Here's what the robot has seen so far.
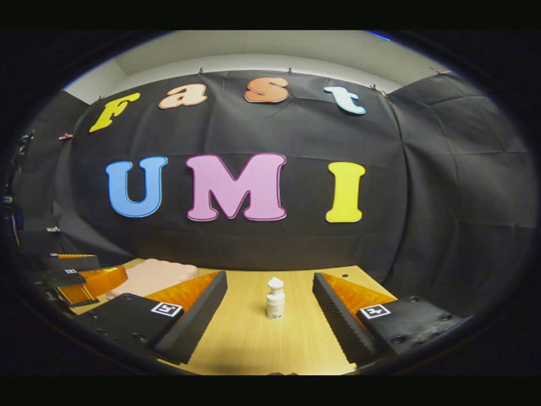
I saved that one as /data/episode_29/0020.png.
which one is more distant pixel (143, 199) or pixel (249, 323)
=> Pixel (143, 199)
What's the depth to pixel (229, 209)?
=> 593 millimeters
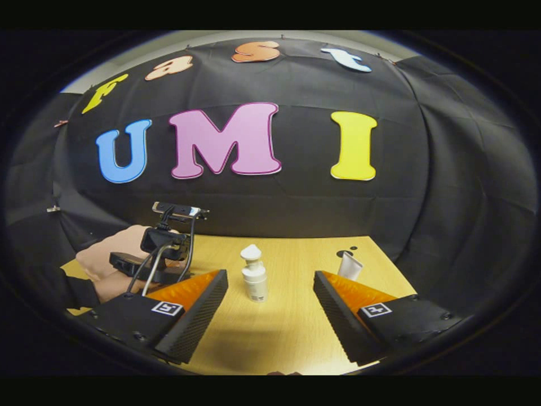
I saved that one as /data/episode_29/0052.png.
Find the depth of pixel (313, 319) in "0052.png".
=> 244 millimeters
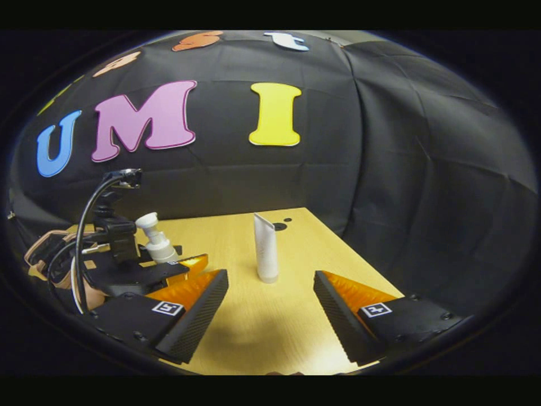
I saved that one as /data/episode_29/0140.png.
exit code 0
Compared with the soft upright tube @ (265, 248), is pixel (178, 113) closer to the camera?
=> No
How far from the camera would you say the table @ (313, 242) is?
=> 386 millimeters
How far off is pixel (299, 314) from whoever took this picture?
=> 191 millimeters
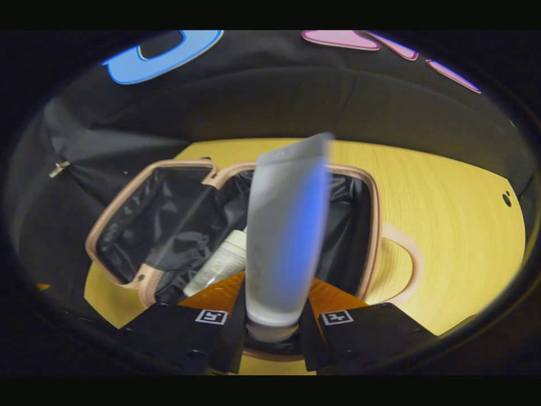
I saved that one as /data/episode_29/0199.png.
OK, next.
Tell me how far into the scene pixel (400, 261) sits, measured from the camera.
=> 171 millimeters
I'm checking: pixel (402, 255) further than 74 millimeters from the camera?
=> Yes
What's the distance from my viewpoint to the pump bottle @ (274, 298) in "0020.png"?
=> 332 millimeters
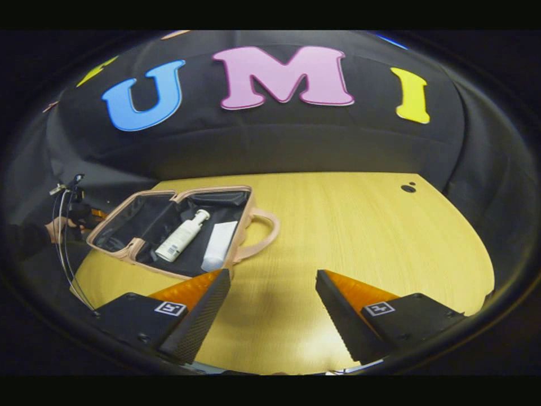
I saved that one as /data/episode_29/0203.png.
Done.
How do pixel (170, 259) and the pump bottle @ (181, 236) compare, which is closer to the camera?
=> Pixel (170, 259)
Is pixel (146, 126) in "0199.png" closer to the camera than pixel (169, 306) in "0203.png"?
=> No
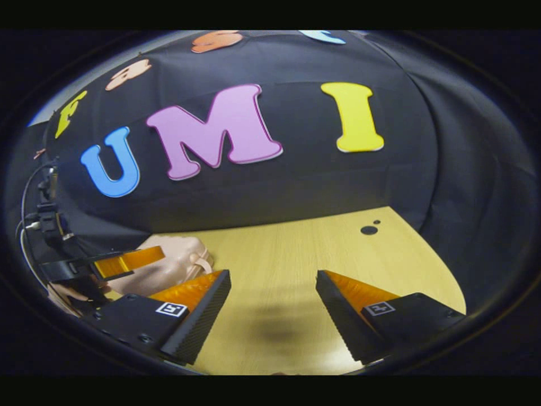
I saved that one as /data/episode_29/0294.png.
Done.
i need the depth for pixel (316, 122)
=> 391 millimeters
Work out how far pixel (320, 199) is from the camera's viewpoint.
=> 549 millimeters
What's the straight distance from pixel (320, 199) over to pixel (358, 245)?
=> 213 millimeters
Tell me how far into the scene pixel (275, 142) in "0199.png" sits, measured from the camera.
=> 418 millimeters
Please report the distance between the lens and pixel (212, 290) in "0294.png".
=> 100 millimeters
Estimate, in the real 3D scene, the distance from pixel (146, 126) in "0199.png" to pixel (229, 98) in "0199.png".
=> 321 millimeters
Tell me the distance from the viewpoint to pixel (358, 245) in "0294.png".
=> 415 millimeters
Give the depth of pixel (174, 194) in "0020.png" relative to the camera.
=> 569 millimeters
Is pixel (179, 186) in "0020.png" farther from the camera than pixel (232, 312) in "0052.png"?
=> Yes
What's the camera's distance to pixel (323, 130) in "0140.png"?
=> 497 millimeters
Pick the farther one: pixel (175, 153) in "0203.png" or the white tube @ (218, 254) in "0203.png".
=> Pixel (175, 153) in "0203.png"
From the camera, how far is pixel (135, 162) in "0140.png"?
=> 381 millimeters
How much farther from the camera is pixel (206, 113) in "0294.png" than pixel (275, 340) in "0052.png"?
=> 171 millimeters
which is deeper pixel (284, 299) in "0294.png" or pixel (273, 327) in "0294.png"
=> Pixel (284, 299) in "0294.png"
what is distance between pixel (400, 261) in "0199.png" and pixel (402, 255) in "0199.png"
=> 12 millimeters
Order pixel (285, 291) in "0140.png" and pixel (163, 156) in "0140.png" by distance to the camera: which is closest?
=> Pixel (285, 291) in "0140.png"
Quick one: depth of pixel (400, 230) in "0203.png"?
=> 324 millimeters
